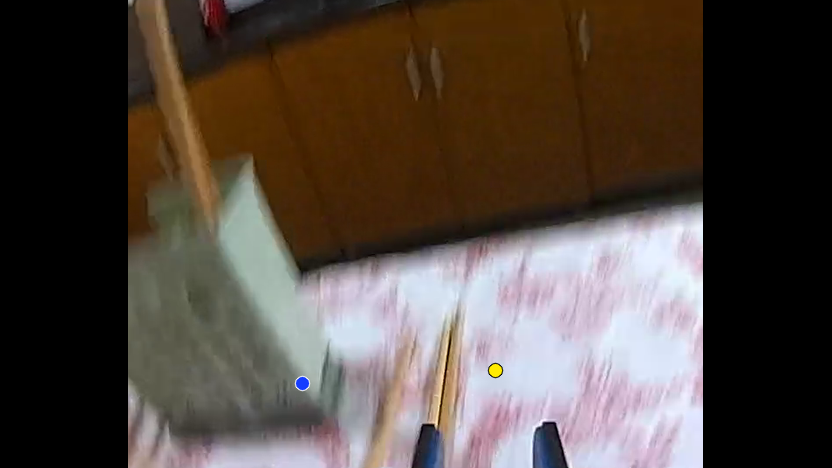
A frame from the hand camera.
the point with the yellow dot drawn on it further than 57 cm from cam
no
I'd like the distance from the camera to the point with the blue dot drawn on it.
Maybe 27.7 cm.
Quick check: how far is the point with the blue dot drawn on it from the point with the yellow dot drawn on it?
approx 10.9 cm
